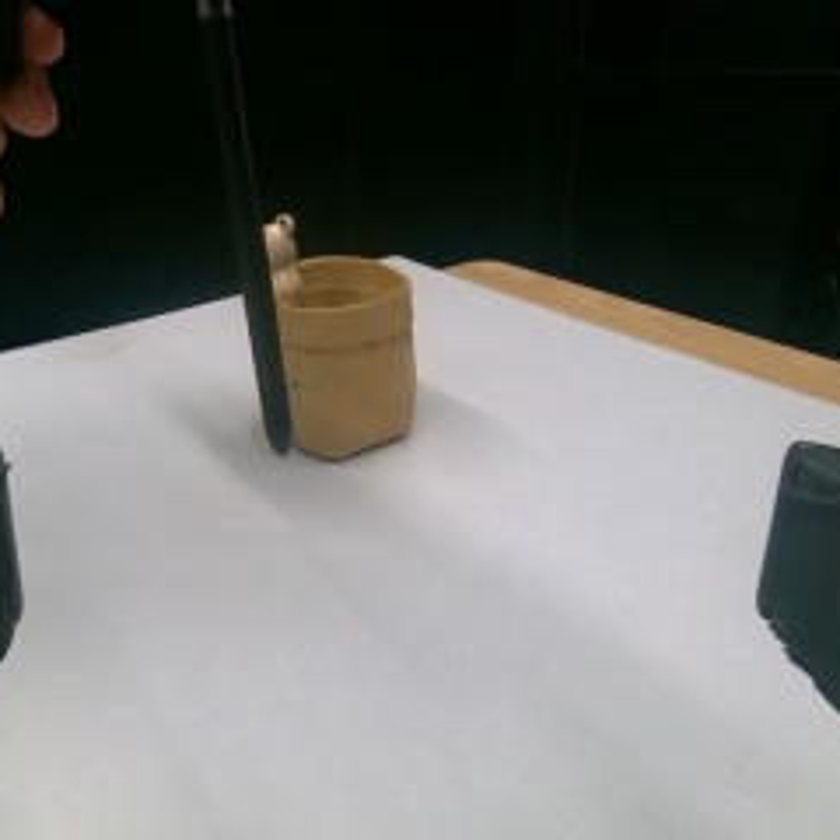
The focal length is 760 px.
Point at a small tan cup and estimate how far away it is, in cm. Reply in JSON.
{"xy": [348, 313], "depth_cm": 32.8}
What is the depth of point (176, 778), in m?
0.214
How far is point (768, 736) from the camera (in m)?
0.214
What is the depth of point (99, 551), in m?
0.312
